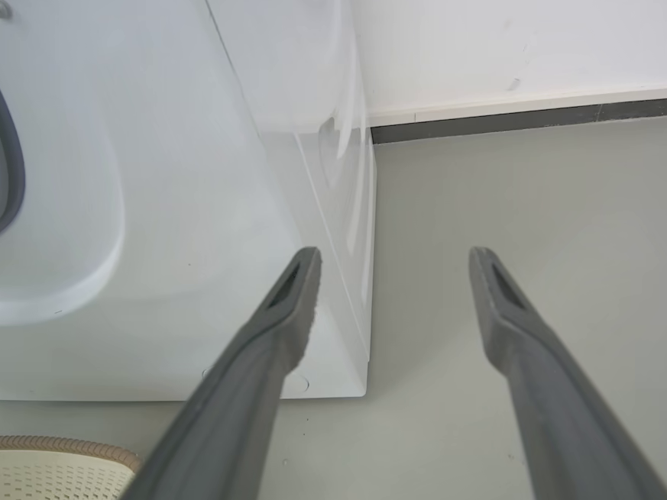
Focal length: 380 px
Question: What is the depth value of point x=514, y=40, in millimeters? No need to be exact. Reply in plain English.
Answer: Its depth is about 647 mm.

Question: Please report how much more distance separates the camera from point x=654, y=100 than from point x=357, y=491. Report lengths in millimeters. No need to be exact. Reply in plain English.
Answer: Looks like 255 mm.

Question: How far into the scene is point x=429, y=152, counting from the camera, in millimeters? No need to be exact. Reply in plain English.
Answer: Somewhere near 793 mm.

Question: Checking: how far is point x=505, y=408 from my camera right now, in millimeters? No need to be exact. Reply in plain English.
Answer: Estimated at 430 mm.

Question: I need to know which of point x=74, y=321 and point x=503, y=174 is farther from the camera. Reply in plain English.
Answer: Point x=503, y=174, it's more distant.

